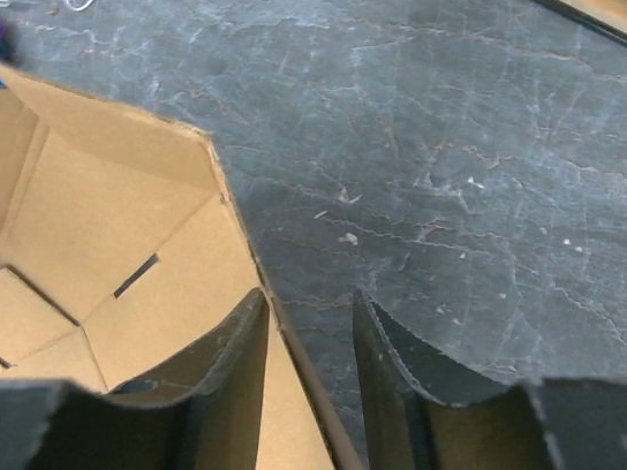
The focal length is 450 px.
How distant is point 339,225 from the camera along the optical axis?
0.26m

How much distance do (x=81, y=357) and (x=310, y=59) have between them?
0.724 feet

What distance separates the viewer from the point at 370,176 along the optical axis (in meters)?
0.26

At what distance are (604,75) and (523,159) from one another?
62 millimetres

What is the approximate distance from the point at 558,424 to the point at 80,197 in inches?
8.29

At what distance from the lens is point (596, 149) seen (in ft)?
0.79

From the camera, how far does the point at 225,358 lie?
0.294 ft

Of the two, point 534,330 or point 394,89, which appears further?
point 394,89

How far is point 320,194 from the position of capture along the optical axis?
26.6 cm

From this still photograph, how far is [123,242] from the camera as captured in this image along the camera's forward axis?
0.22m

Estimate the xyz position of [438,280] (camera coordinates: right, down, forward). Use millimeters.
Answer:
(70, 25, 251)

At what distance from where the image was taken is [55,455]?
0.03m

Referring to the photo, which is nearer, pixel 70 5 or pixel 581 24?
pixel 581 24

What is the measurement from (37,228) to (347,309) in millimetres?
166

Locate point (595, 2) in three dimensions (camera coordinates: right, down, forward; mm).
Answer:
(148, -122, 233)

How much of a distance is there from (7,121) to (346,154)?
0.17m

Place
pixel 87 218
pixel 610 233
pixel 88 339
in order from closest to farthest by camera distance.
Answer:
pixel 87 218
pixel 610 233
pixel 88 339

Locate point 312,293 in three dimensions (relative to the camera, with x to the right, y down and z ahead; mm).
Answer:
(0, 34, 263)

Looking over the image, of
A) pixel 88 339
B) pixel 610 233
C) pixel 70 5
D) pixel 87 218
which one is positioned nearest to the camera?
pixel 87 218

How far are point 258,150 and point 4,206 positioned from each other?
0.440ft

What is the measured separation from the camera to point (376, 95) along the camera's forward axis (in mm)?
264

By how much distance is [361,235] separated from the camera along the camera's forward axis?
0.26 metres

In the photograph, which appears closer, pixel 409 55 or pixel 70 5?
pixel 409 55
